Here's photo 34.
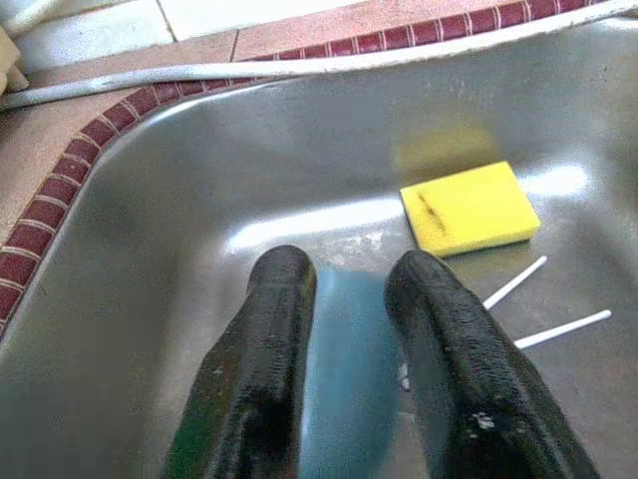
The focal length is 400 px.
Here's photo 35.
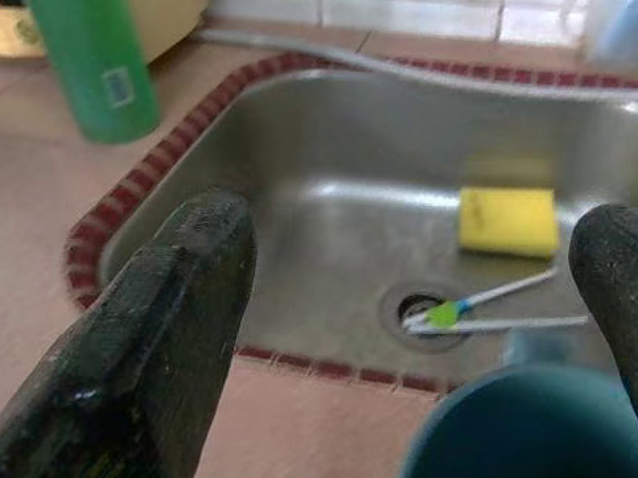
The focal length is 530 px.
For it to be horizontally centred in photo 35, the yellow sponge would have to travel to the left.
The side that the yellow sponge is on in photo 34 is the right.
